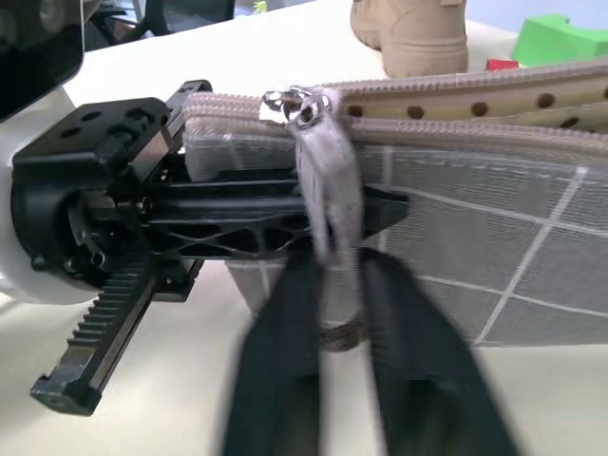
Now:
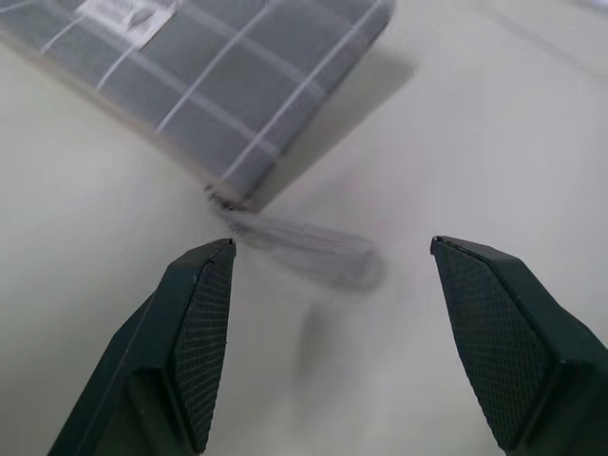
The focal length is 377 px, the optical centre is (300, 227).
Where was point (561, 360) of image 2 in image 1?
on the gripper
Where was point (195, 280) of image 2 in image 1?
on the gripper
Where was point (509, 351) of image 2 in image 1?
on the gripper
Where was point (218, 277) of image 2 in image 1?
on the gripper
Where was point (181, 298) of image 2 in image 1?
on the gripper
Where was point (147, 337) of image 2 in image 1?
on the gripper
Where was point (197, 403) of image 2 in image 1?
on the gripper
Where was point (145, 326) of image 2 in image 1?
on the gripper
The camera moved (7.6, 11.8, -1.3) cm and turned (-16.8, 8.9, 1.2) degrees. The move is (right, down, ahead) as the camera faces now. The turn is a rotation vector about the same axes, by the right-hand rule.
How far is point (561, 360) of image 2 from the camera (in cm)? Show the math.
Same point in image 1: it moves with the camera, so can't triangulate
Depth: about 5.6 cm
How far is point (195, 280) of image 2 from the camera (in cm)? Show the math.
Same point in image 1: it moves with the camera, so can't triangulate
Depth: about 7.0 cm
